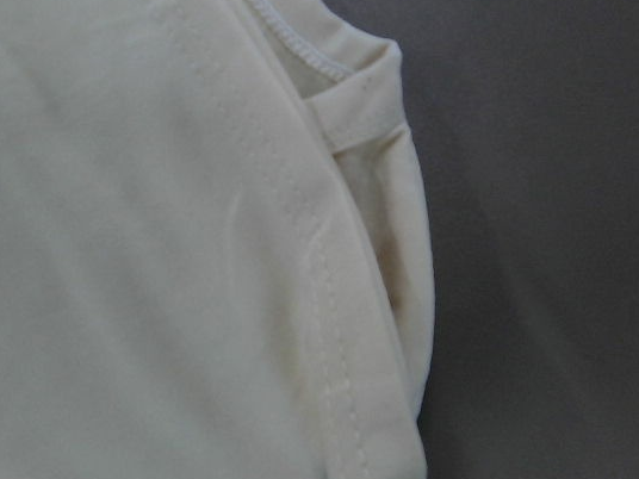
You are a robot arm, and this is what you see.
Tell me the distance between the camera and point 298,427.
A) 150 mm
B) 90 mm
C) 253 mm
D) 424 mm
A
distance camera point 273,244
A) 79 mm
B) 154 mm
B
How far away does point 546,234 sit from the point where this was shot?
A) 325 mm
B) 162 mm
B
how far between point 638,411 and point 546,234
A) 105 mm
B) 57 mm
B
What's the camera's distance to point 115,459?
A) 82 mm
B) 288 mm
C) 43 mm
D) 153 mm
D
In this picture, how far from the camera is point 185,366?
A) 153 mm
B) 102 mm
A
Is distance camera to point 634,275 smaller than 400 mm?
A) No
B) Yes
B
